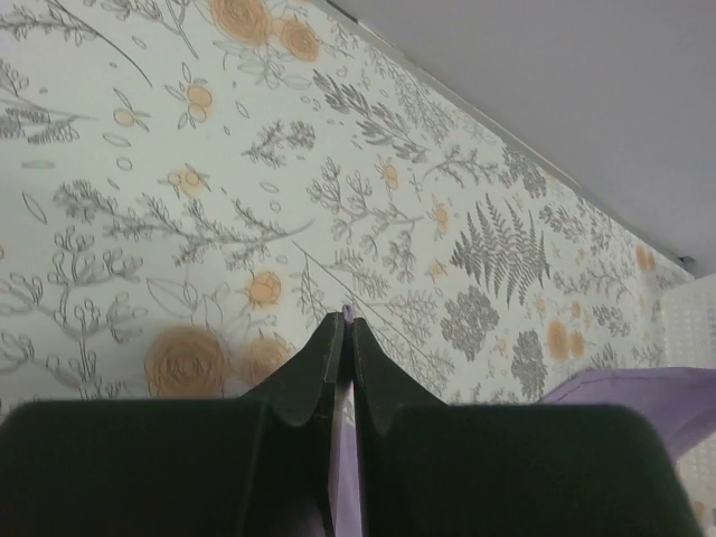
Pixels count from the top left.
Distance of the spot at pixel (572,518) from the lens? around 0.028 meters
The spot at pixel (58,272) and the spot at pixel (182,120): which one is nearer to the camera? the spot at pixel (58,272)
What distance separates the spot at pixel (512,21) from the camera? around 0.331 meters
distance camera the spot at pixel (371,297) around 0.284 meters
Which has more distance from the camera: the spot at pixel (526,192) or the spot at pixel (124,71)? the spot at pixel (526,192)
